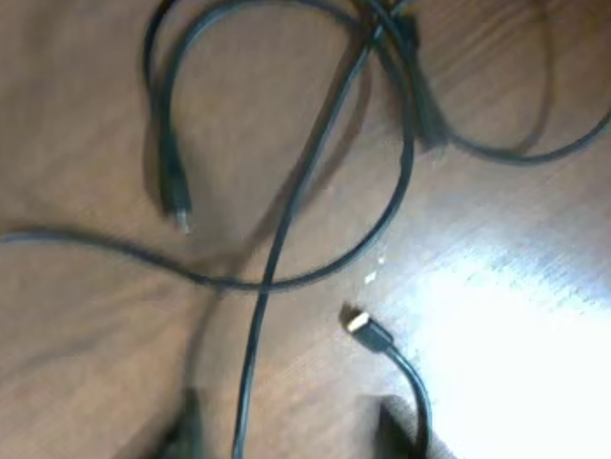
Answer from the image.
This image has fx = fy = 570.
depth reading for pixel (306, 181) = 319 millimeters
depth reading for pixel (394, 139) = 325 millimeters
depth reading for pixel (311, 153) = 318 millimeters
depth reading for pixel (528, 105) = 337 millimeters
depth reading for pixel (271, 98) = 309 millimeters
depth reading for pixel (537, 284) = 355 millimeters
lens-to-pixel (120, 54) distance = 292 millimeters
